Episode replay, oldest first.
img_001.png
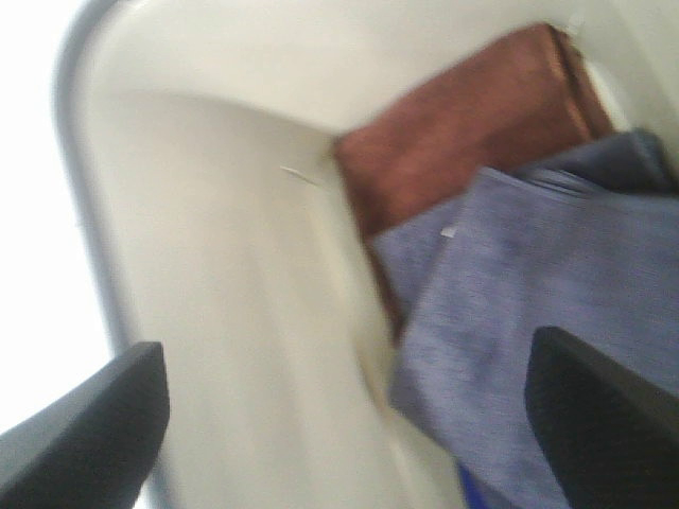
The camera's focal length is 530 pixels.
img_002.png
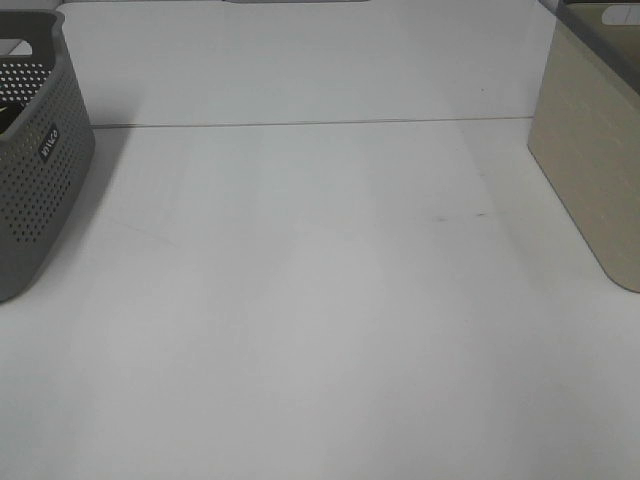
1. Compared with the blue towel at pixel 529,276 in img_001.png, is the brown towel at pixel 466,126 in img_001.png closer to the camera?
no
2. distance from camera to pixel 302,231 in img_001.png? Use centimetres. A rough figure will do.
36 centimeters
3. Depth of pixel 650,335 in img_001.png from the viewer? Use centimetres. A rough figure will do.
24 centimeters
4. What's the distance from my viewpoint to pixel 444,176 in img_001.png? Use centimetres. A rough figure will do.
34 centimeters
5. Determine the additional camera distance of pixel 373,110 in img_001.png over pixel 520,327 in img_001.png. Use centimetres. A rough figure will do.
7 centimeters
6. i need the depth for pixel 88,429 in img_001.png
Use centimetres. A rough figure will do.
9 centimeters
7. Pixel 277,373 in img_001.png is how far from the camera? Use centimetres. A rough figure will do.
29 centimeters
